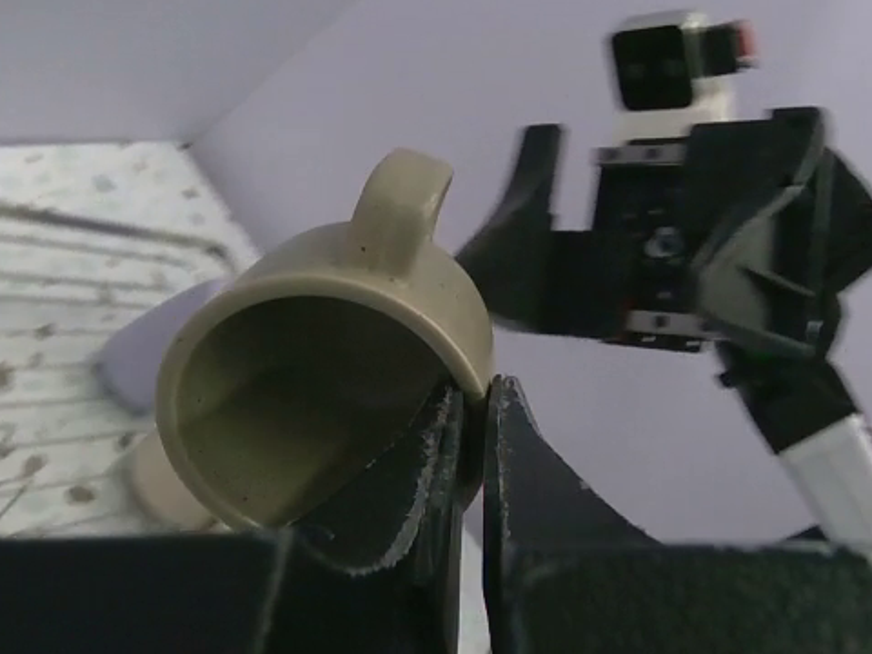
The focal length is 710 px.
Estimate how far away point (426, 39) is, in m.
0.846
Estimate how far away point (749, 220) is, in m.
0.247
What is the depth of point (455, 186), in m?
0.871
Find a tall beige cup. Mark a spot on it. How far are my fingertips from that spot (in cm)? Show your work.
Where the fingertips would meet: at (482, 384), depth ≈ 14.8 cm
Tall beige cup: at (306, 366), depth ≈ 16.8 cm
Forward = object depth - fingertip depth = 16.8 - 14.8 = 2.0 cm
Right of the fingertips ≈ -4.3 cm
Down from the fingertips ≈ -0.1 cm
Total distance = sqrt(forward^2 + right^2 + down^2) = sqrt(2.0^2 + (-4.3)^2 + (-0.1)^2) = 4.7 cm
